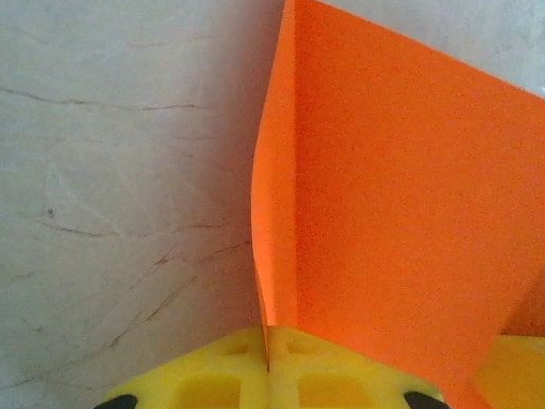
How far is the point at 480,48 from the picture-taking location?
0.162 m

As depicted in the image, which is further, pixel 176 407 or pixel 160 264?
pixel 160 264

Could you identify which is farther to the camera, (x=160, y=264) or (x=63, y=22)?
(x=160, y=264)

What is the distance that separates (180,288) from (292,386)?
0.037m

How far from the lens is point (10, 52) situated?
6.4cm

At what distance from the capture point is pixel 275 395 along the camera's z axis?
0.210 ft

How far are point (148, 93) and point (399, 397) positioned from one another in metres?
0.068

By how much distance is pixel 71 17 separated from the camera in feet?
0.225

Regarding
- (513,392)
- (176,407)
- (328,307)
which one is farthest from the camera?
(513,392)

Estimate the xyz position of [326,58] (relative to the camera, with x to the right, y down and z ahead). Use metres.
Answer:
(0.013, -0.035, 0.099)

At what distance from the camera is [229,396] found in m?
0.072

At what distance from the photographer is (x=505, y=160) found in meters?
0.101

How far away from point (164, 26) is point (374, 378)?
0.073 m

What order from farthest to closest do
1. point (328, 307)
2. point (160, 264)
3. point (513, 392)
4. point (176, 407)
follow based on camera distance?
point (513, 392), point (328, 307), point (160, 264), point (176, 407)

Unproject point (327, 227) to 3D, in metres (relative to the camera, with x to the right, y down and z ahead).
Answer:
(0.014, 0.006, 0.106)

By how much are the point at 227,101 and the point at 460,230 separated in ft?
0.214

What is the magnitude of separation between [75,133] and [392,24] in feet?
0.316

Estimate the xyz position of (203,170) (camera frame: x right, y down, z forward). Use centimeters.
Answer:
(-1.5, -0.8, 9.1)

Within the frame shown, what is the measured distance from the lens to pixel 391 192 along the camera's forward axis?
0.104m

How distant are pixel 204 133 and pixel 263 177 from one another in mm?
18

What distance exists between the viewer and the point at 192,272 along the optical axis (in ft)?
0.311

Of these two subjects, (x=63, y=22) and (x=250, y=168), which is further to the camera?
(x=250, y=168)

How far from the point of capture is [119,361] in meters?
0.087
